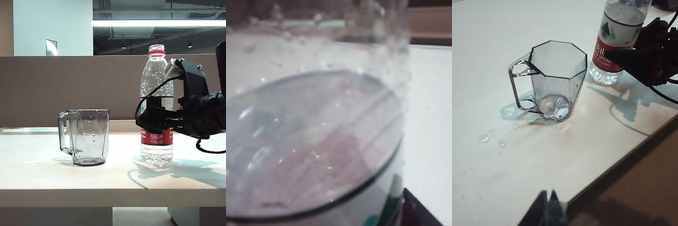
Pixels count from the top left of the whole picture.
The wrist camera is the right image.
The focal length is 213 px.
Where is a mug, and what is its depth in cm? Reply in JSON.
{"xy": [553, 77], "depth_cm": 26.2}
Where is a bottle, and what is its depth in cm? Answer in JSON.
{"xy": [616, 37], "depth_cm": 32.6}
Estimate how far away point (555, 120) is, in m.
0.349
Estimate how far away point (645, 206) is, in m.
0.875
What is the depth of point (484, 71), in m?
0.401
